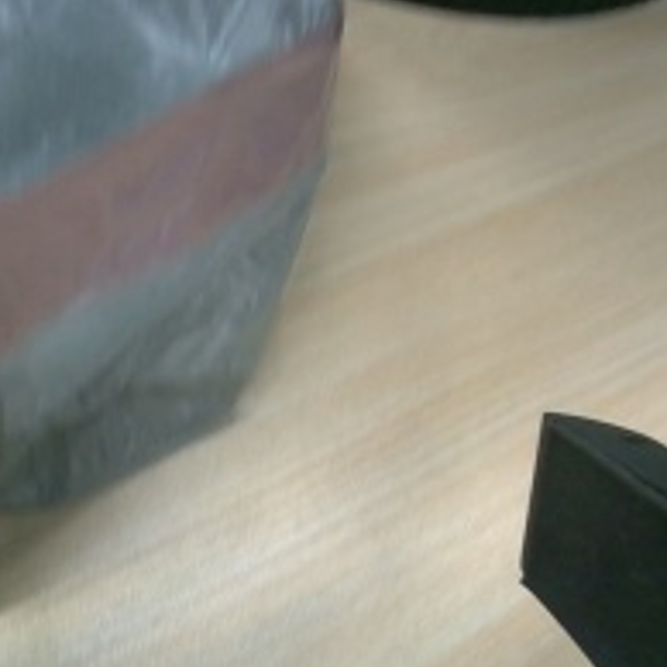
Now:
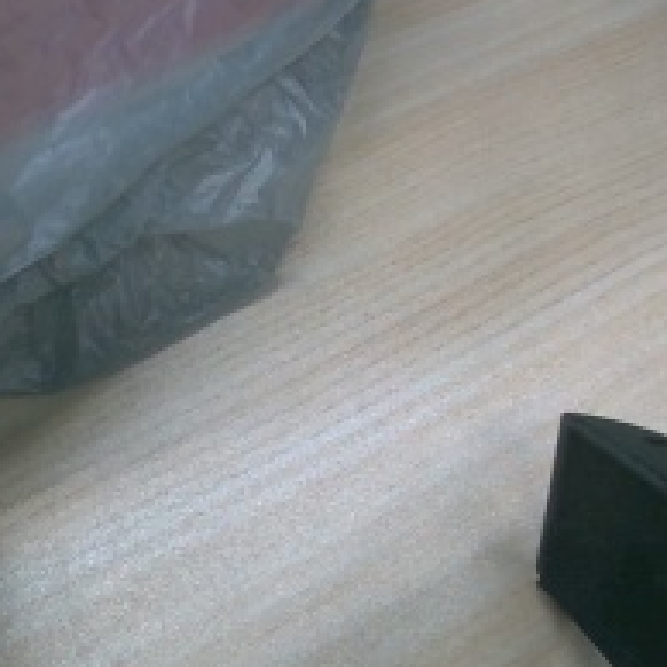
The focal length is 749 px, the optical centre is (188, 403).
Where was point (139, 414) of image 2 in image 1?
[118, 528]
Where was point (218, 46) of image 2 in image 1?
[187, 250]
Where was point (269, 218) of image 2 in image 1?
[227, 371]
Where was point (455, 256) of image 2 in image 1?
[379, 397]
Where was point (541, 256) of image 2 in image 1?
[448, 398]
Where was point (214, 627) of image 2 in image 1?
out of view
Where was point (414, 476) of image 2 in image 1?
[340, 583]
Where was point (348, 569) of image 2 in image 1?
[285, 660]
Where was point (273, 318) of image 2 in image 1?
[229, 448]
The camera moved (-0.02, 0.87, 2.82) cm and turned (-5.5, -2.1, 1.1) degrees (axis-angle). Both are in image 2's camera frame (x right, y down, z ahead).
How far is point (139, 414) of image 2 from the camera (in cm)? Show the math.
Same point in image 1: (118, 528)
Lens distortion: small
Corrected for the turn = (118, 528) rotated by (5.5, 2.1, -1.1) degrees = (148, 456)
Disparity in y = 456 - 414 = 42 px
Pixels from centre = 456 - 403 = 53 px
Depth = (focal length * move down - pixels from centre * move ahead) / disparity = (749 * 0.87 - 53 * 2.82) / 42 = (651.63 - 149.46) / 42 = 502.17 / 42 = 12.0 cm
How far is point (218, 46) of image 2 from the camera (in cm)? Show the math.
Same point in image 1: (187, 250)
Lens distortion: small
Corrected for the turn = (187, 250) rotated by (5.5, 2.1, -1.1) degrees = (211, 173)
Disparity in y = 173 - 46 = 127 px
Pixels from centre = 173 - 403 = -230 px
Depth = (focal length * move down - pixels from centre * move ahead) / disparity = (749 * 0.87 - (-230) * 2.82) / 127 = (651.63 - (-648.6)) / 127 = 1300.23 / 127 = 10.2 cm
